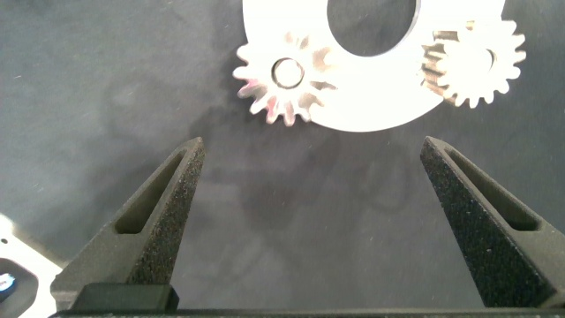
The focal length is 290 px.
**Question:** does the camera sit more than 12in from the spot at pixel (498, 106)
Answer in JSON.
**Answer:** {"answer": false}

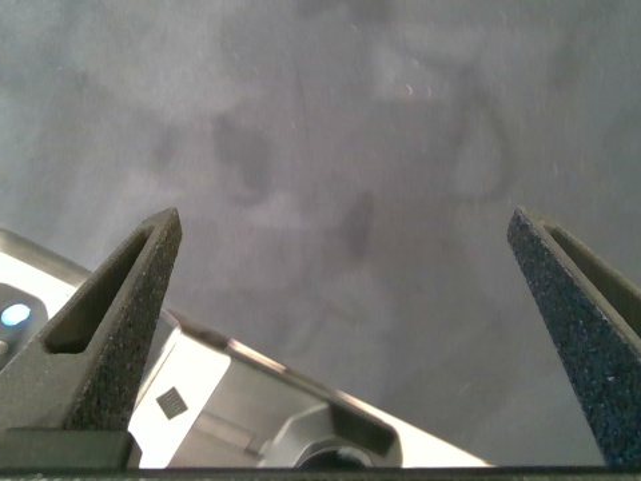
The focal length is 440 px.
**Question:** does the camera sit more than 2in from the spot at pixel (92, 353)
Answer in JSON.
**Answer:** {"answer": true}

